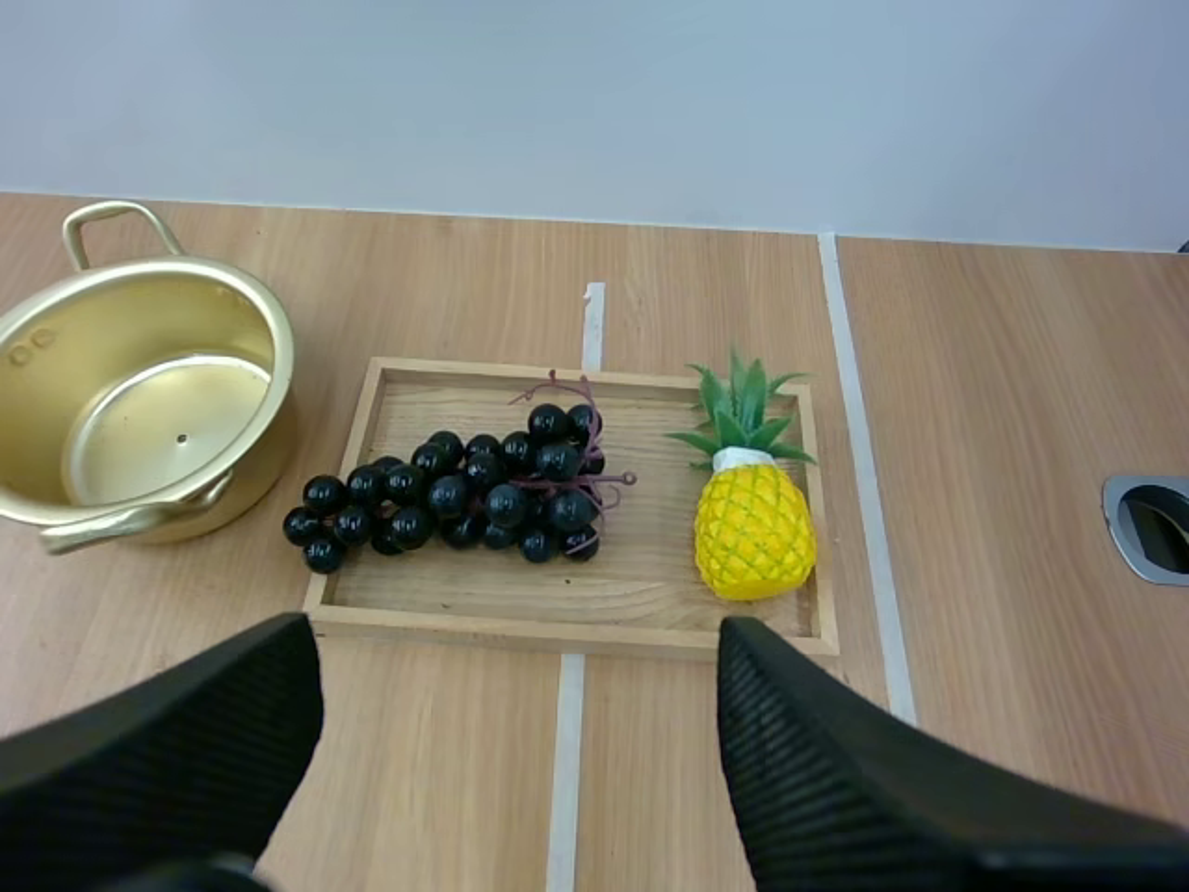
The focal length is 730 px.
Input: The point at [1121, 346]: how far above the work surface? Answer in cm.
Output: 0.0 cm
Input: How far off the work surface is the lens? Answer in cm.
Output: 37.1 cm
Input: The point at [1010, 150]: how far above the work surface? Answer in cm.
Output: 7.7 cm
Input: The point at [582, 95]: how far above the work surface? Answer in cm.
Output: 9.9 cm
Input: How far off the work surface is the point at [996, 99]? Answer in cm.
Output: 11.1 cm
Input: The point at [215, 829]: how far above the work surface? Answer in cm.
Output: 27.1 cm
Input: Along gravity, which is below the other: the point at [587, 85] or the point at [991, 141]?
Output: the point at [991, 141]
